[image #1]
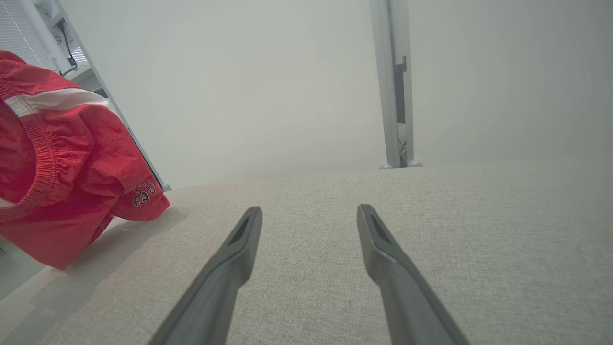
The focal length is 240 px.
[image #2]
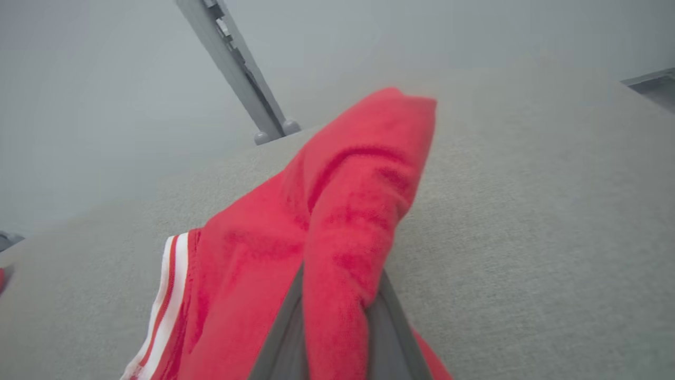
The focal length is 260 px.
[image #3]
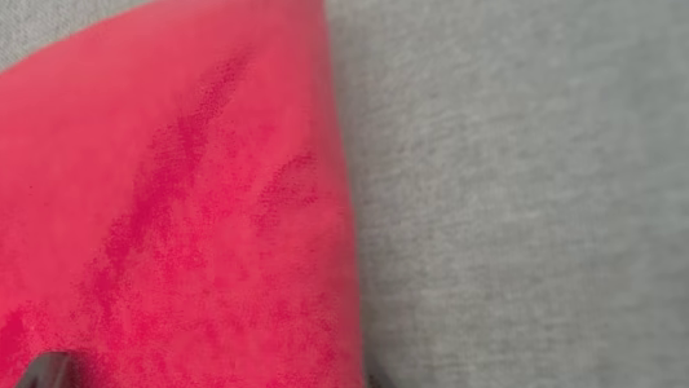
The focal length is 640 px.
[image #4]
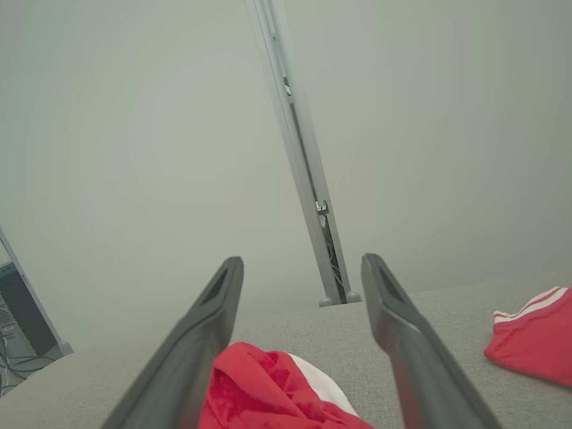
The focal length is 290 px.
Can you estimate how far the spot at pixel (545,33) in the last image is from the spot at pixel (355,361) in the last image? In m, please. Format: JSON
{"answer_m": 0.712}
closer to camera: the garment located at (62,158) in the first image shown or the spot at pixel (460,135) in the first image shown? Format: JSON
{"answer": "garment located at (62,158) in the first image shown"}
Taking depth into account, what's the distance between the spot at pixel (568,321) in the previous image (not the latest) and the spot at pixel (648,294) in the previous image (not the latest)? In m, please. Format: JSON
{"answer_m": 0.009}
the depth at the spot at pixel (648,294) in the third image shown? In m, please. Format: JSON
{"answer_m": 0.079}
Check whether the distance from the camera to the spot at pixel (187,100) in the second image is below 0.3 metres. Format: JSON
{"answer": false}
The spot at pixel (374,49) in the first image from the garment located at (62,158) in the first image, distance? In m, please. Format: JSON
{"answer_m": 0.594}
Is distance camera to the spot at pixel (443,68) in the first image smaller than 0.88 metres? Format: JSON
{"answer": true}
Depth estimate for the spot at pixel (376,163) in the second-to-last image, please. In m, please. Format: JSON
{"answer_m": 0.095}
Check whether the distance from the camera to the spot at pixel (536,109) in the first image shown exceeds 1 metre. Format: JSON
{"answer": false}
